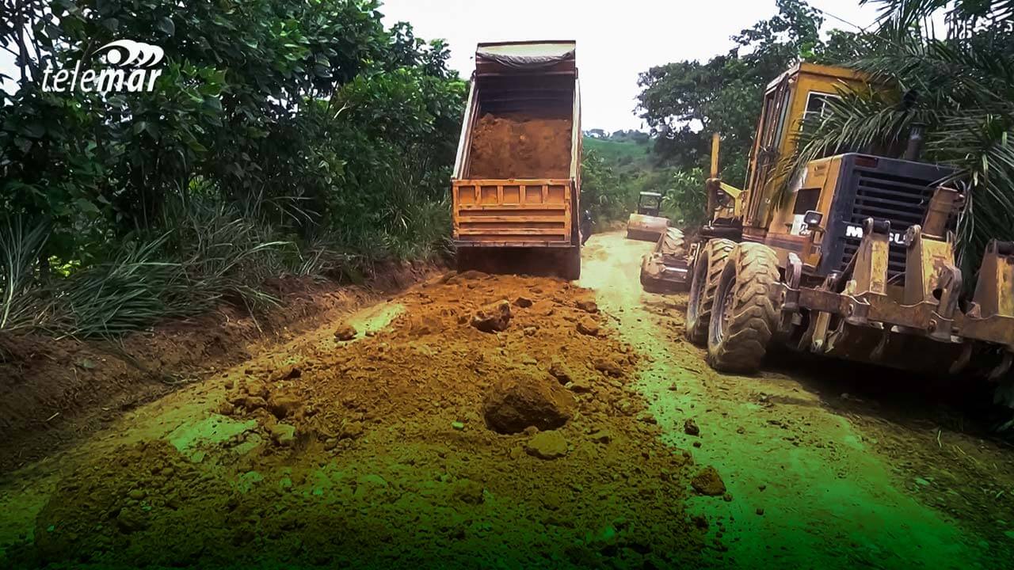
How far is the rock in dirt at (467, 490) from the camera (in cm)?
276.0
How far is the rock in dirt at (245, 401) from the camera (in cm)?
383.8
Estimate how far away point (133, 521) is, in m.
2.523
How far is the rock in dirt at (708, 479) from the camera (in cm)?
295.9
